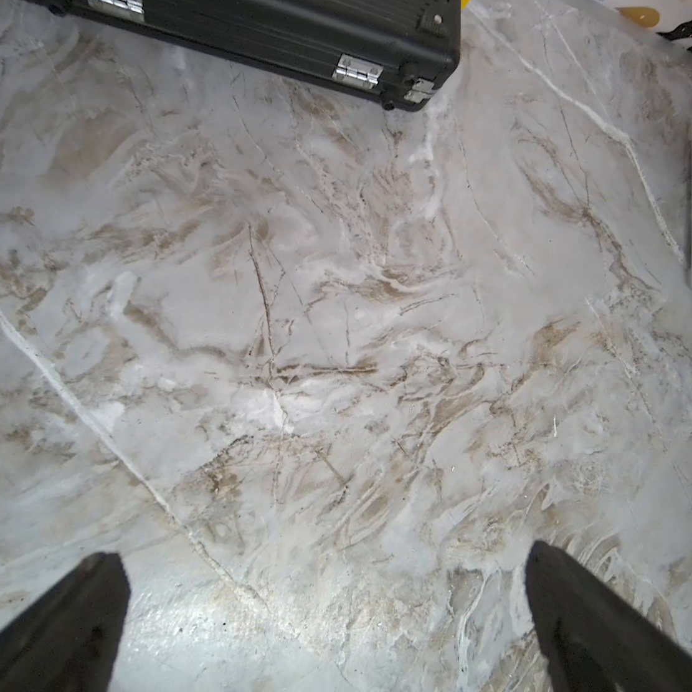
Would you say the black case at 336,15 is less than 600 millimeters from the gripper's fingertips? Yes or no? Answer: yes
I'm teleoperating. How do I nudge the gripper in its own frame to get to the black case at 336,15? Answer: 5 millimeters right, 136 millimeters up, 262 millimeters forward
